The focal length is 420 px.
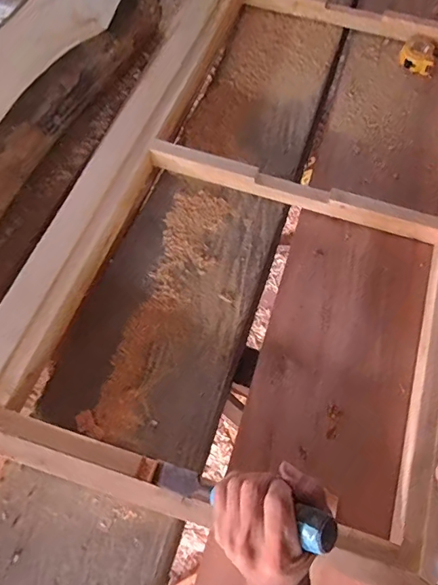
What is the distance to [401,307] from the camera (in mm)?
567

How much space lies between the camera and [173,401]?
548 mm

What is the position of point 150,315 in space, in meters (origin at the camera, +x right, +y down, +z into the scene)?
(-0.089, 0.033, 0.601)

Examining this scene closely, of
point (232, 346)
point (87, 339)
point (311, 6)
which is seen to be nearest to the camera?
point (232, 346)

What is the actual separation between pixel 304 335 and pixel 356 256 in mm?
144

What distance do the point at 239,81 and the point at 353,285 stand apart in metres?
0.45

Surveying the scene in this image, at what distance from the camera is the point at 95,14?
73.4 cm

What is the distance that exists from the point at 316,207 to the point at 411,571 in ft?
1.54

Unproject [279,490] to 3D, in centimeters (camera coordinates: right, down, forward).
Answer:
(5.0, 15.7, 33.0)

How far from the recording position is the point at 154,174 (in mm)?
705

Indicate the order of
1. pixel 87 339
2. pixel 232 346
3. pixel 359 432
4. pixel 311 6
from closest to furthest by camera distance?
pixel 359 432 → pixel 232 346 → pixel 87 339 → pixel 311 6

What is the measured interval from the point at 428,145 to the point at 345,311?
13.40 inches

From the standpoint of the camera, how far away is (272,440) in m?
0.52

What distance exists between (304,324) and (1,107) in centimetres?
52.7

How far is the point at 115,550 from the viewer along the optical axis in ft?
1.56

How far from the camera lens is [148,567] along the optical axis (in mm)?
469

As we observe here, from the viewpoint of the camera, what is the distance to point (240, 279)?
23.95 inches

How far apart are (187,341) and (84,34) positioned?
0.52 metres

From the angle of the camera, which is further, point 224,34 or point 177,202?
point 224,34

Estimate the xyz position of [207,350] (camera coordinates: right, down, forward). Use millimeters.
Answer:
(-10, 78, 569)

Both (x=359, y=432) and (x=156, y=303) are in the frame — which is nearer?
(x=359, y=432)

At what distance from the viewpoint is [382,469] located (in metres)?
0.49

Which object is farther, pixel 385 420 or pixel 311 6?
pixel 311 6
